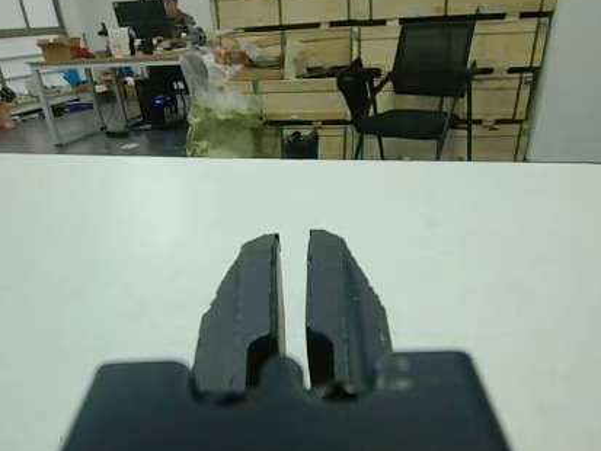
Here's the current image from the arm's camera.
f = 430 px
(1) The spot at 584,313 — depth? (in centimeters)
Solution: 27.7 centimeters.
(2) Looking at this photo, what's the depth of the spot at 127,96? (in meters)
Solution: 4.456 meters.
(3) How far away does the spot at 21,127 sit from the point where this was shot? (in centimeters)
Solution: 431.7 centimeters.
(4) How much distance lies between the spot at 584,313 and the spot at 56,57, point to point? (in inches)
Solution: 155.7 inches.
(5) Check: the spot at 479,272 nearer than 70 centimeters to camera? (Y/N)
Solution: Y.
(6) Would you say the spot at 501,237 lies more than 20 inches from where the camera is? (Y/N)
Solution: N.
